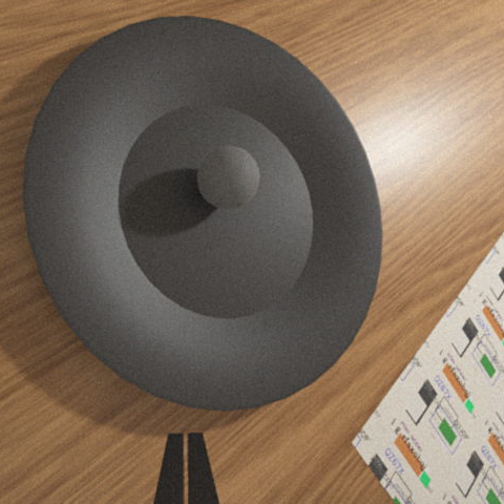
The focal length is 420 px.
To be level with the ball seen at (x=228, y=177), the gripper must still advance 6 in.
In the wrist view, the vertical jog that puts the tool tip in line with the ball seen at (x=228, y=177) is 3 in up.
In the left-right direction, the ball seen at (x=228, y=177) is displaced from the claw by 1 in right.
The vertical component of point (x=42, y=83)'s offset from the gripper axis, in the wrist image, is 6 in up.
